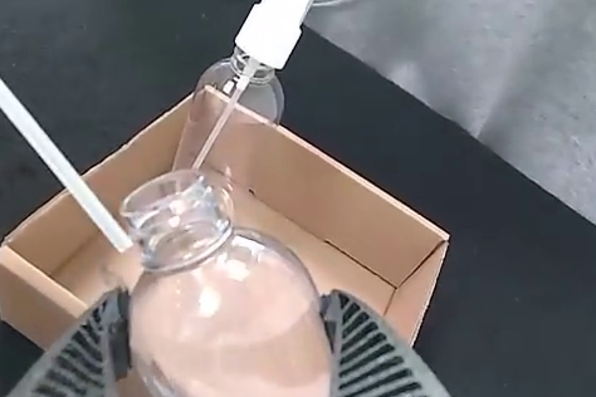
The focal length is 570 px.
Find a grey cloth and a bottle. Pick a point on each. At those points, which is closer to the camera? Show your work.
Grey cloth: pixel (517, 20), depth ~ 36.4 cm
Bottle: pixel (229, 343), depth ~ 12.1 cm
Comparison: 12.1 < 36.4
Closer to the camera: bottle
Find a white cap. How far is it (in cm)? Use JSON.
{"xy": [268, 35], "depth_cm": 22.6}
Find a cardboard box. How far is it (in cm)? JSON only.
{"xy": [364, 245], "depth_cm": 30.8}
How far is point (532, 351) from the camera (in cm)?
31.8
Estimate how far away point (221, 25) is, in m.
0.414
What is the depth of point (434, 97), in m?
0.426
